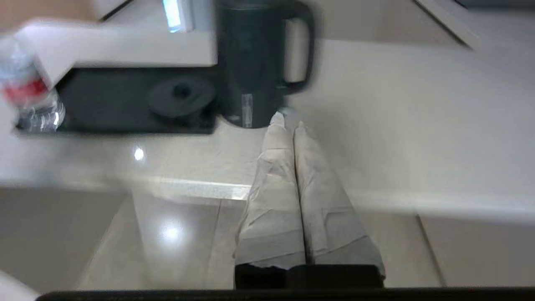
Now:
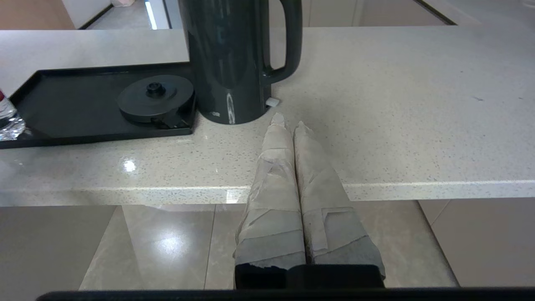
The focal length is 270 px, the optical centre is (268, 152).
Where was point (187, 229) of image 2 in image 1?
[192, 220]
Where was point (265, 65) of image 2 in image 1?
[283, 77]
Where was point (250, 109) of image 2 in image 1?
[266, 115]
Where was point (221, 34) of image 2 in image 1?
[247, 49]
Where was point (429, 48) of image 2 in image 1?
[439, 69]
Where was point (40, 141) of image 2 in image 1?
[78, 129]
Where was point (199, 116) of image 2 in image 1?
[220, 118]
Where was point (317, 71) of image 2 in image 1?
[330, 83]
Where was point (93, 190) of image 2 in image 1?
[123, 178]
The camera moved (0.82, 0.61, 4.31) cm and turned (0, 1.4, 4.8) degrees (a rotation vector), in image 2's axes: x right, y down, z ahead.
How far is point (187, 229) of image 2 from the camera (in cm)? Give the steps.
In image 1: (192, 220)
Lens distortion: small
Corrected for the turn = (192, 220) rotated by (0, -1.4, -4.8) degrees = (191, 227)
Disparity in x = 191 − 187 = 4 px, too small to triangulate
Estimated depth ≈ 122.4 cm
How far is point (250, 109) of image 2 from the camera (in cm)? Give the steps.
In image 1: (266, 115)
Lens distortion: small
Corrected for the turn = (266, 115) rotated by (0, -1.4, -4.8) degrees = (256, 116)
Disparity in y = 116 − 109 = 7 px, too small to triangulate
Estimated depth ≈ 45.2 cm
